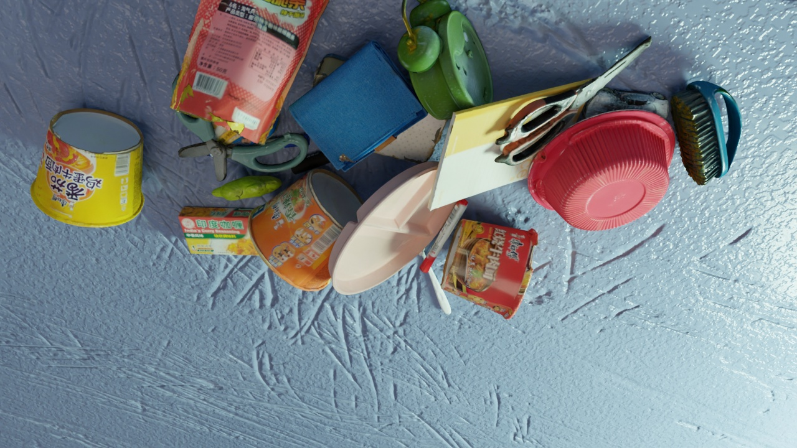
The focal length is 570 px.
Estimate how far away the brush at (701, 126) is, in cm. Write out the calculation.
Edge pixels: (698, 80), (720, 177)
Physical size across the view ≈ 12.2 cm
Size in the image = √((720 - 698)² + (177 - 80)²) = 99 px
Depth = focal length × physical size / size in the image = 570 × 12.2 / 99 = 70.2 cm
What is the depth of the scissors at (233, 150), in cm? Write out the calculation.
Edge pixels: (181, 121), (308, 144)
Physical size across the view ≈ 15.8 cm
Size in the image = √((308 - 181)² + (144 - 121)²) = 129 px
Depth = focal length × physical size / size in the image = 570 × 15.8 / 129 = 69.8 cm
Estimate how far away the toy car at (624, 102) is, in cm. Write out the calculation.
Edge pixels: (584, 105), (669, 104)
Physical size across the view ≈ 10.5 cm
Size in the image = √((669 - 584)² + (105 - 104)²) = 85 px
Depth = focal length × physical size / size in the image = 570 × 10.5 / 85 = 70.4 cm
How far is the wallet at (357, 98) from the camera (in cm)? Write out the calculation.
Edge pixels: (314, 143), (400, 73)
Physical size across the view ≈ 12.8 cm
Size in the image = √((400 - 314)² + (143 - 73)²) = 111 px
Depth = focal length × physical size / size in the image = 570 × 12.8 / 111 = 65.7 cm
